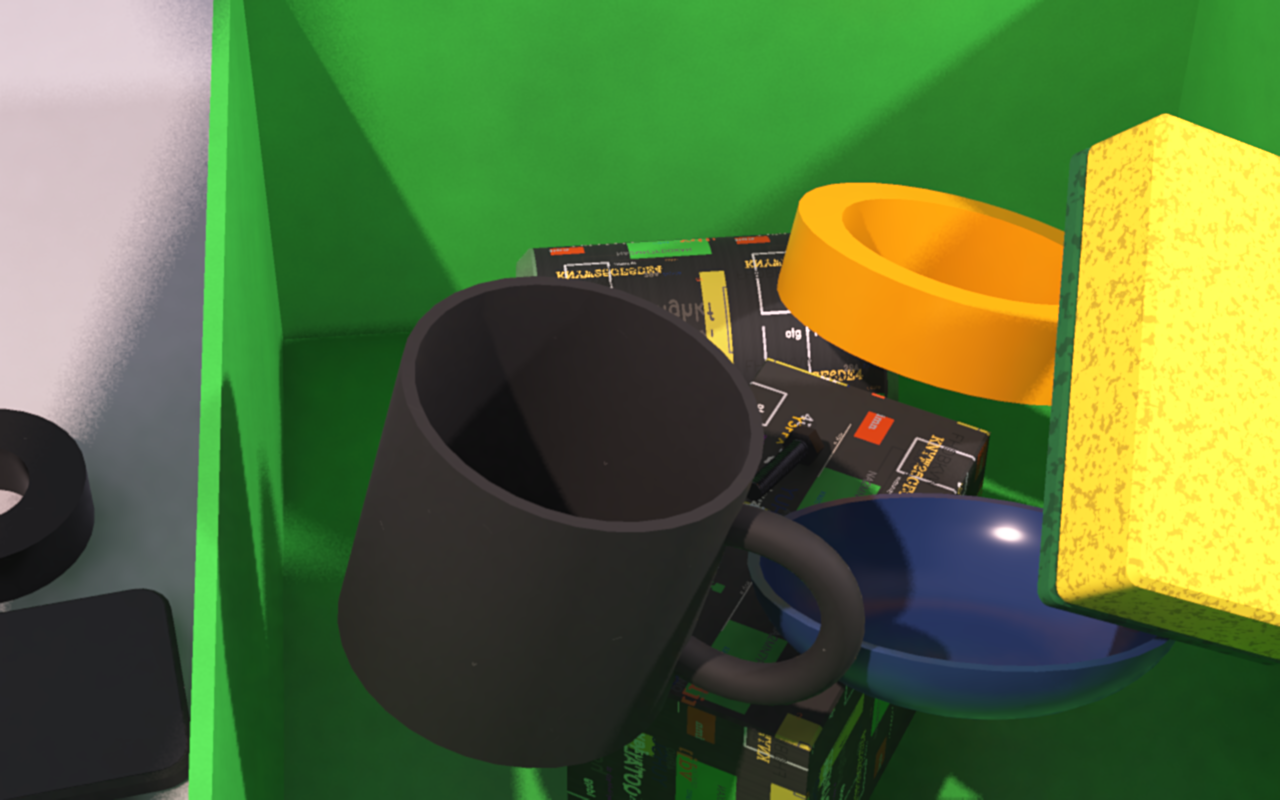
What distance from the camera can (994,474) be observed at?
820mm

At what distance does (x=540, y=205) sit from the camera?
2.737ft

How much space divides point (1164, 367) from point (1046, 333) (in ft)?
0.358

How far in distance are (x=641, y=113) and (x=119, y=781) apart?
0.259 meters

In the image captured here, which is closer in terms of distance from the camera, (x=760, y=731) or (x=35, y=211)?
(x=760, y=731)

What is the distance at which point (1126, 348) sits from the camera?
586 mm

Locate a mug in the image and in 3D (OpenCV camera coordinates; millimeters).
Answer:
[551,593], at (-19, 41, 560)

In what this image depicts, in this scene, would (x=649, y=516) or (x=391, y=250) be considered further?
(x=391, y=250)

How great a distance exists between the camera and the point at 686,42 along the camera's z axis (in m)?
0.796

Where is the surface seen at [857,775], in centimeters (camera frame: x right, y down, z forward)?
(5.8, 10.1, 70.1)

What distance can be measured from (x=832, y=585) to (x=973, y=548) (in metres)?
0.115

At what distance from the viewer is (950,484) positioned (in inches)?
27.70

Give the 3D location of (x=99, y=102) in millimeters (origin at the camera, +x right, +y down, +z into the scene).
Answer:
(-199, -109, 960)

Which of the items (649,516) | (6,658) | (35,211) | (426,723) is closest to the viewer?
(426,723)

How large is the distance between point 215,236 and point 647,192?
0.222m

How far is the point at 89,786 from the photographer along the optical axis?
0.723 metres

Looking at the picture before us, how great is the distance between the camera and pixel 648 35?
79.3 centimetres

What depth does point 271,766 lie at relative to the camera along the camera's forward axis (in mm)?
686
